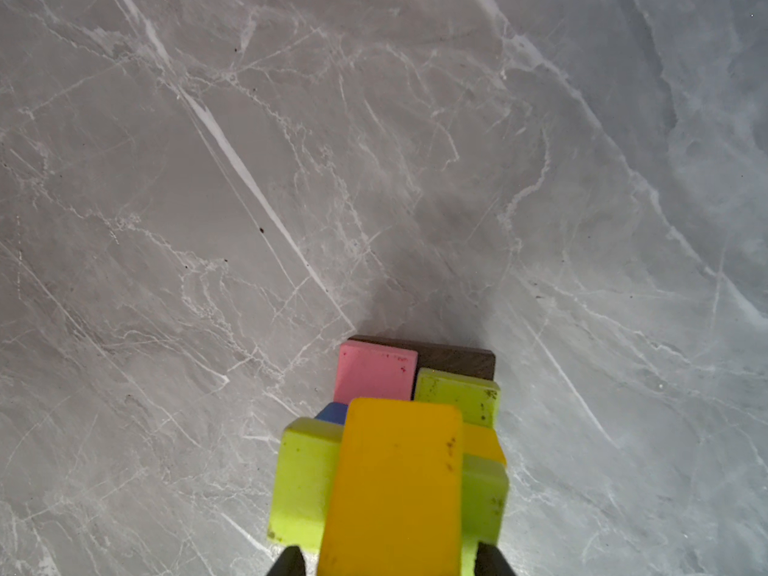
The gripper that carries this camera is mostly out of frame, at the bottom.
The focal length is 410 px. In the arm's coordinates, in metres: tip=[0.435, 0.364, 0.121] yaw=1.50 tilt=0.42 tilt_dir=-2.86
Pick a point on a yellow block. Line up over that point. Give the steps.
Yellow block: pixel (388, 559)
Going straight down, the gripper lands at: (386, 567)
Offset right in the image ≈ 0.002 m
Offset up in the image ≈ 0.009 m
Image right, in the arm's axes = (cos(yaw), sin(yaw)) = (cos(1.50), sin(1.50)) = (0.071, 0.997)
Image up, in the arm's axes = (-sin(yaw), cos(yaw)) = (-0.997, 0.071)
Move = offset right * image right + offset up * image up = 0.002 * (0.071, 0.997) + 0.009 * (-0.997, 0.071) = (-0.009, 0.003) m
Target = tip + move = (0.435, 0.364) + (-0.009, 0.003) = (0.426, 0.367) m
Length of the move = sqrt((-0.009)^2 + 0.003^2) = 0.009 m
Lined up before moving (within 0.02 m)? 0.009 < 0.02, so yes
